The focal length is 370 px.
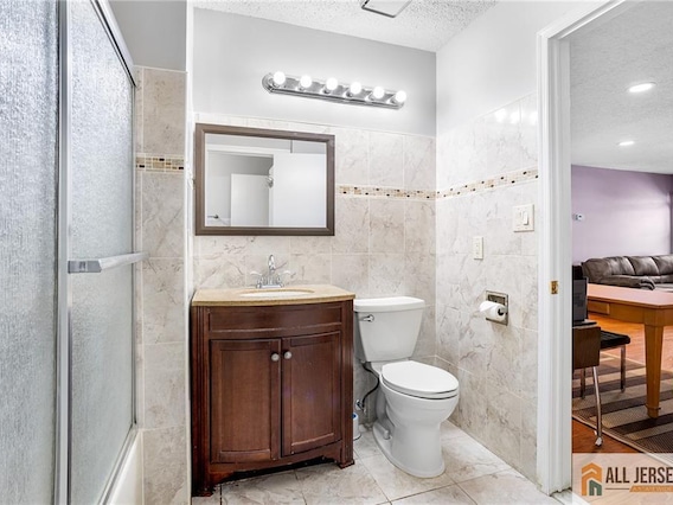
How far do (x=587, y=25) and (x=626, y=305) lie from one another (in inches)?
76.9

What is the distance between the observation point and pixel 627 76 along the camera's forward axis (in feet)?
9.00

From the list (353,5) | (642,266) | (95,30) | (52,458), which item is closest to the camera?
(52,458)

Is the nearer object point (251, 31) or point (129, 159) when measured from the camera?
point (129, 159)

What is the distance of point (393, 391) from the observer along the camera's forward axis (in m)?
1.79

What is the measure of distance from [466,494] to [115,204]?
182 centimetres

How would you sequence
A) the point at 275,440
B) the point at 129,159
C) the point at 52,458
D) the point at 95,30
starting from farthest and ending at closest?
1. the point at 275,440
2. the point at 129,159
3. the point at 95,30
4. the point at 52,458

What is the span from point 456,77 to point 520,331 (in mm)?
1538

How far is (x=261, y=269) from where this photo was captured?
2.16 metres

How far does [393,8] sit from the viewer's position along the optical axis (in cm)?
200

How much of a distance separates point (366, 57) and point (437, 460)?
2.32 m

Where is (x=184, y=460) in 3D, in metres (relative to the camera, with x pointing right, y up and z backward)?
(-0.61, -0.84, -1.52)

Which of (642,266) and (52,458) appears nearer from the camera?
(52,458)

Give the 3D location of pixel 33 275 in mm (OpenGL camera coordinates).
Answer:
(-563, -43, -711)

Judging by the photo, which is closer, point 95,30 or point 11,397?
point 11,397

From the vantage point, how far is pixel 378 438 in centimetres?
210

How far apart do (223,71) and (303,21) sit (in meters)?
0.56

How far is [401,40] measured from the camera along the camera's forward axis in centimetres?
235

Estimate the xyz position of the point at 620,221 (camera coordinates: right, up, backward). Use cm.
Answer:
(491, 54, -637)

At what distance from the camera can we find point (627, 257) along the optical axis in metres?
6.08

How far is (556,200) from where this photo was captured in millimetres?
1602

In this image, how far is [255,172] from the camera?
2.17m

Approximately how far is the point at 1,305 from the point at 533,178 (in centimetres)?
184
